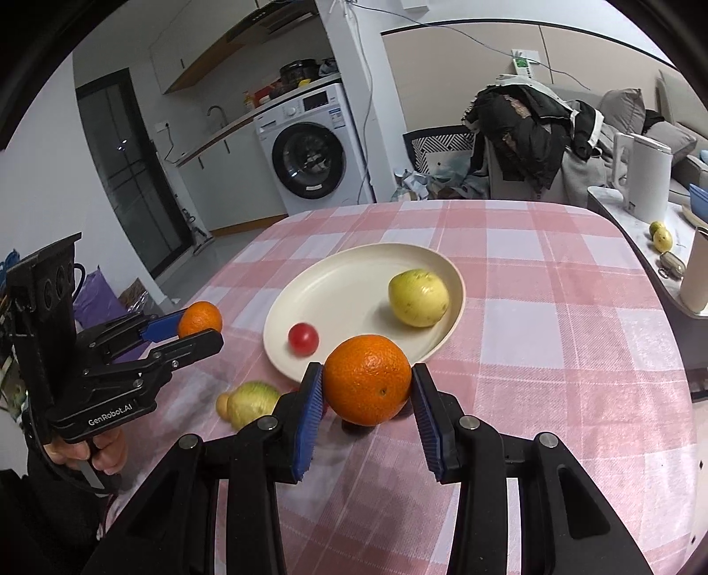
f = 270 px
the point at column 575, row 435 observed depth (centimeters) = 14
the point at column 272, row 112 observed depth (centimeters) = 133
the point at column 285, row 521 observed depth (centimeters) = 15
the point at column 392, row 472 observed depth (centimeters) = 17
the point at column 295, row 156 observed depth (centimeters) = 159
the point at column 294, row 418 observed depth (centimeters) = 8
